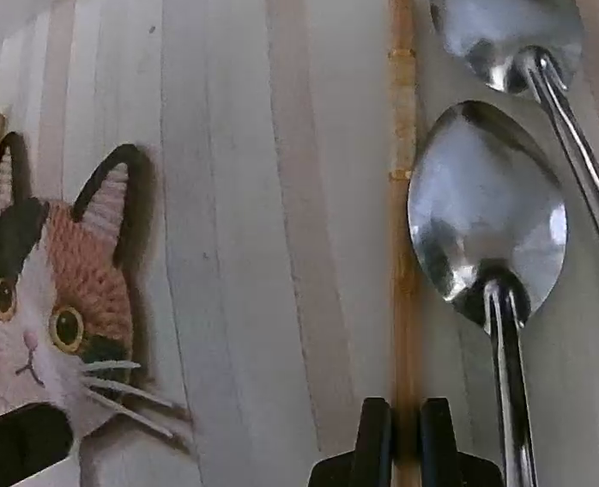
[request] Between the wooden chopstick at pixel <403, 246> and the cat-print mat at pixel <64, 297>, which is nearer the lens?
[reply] The wooden chopstick.
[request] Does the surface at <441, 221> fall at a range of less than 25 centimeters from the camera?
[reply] Yep.
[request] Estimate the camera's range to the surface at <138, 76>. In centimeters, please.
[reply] 16.3 centimeters.
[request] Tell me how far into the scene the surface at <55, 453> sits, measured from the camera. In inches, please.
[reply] 5.9 inches.
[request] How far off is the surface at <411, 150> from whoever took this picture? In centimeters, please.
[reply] 12.6 centimeters.
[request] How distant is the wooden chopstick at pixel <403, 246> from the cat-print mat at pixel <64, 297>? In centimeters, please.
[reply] 11.3 centimeters.
